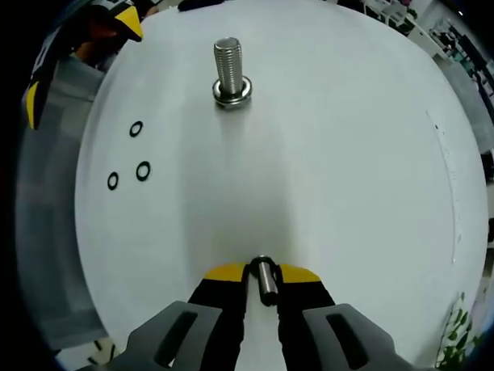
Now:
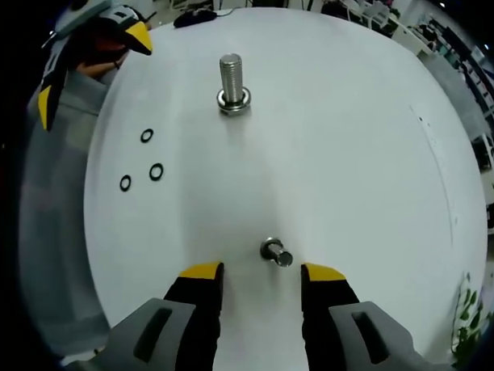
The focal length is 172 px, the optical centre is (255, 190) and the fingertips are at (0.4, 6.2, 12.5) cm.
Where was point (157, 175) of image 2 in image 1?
[144, 174]
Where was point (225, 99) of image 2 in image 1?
[222, 90]
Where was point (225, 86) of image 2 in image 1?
[221, 76]
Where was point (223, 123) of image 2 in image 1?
[219, 117]
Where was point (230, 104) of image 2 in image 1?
[228, 96]
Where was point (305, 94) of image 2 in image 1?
[316, 88]
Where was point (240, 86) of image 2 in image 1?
[239, 76]
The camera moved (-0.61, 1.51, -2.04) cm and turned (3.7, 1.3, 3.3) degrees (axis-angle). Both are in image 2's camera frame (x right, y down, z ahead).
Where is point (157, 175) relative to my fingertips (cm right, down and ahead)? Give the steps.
Same point in image 1: (144, 174)
Lens distortion: too large to triangulate
Depth by eye ~ 15.3 cm
Right of the camera ~ -9.9 cm
Down from the camera ~ -1.5 cm
From the fingertips = (right, down, depth) - fingertips = (-9.9, -1.5, 15.3) - (0.4, 6.2, 12.5) = (-10.3, -7.7, 2.8) cm
Between the fingers? no
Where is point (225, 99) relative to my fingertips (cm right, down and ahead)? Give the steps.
Same point in image 1: (222, 90)
Lens distortion: too large to triangulate
Depth by eye ~ 15.7 cm
Right of the camera ~ -3.1 cm
Down from the camera ~ -9.3 cm
From the fingertips = (right, down, depth) - fingertips = (-3.1, -9.3, 15.7) - (0.4, 6.2, 12.5) = (-3.5, -15.5, 3.2) cm
Between the fingers? no
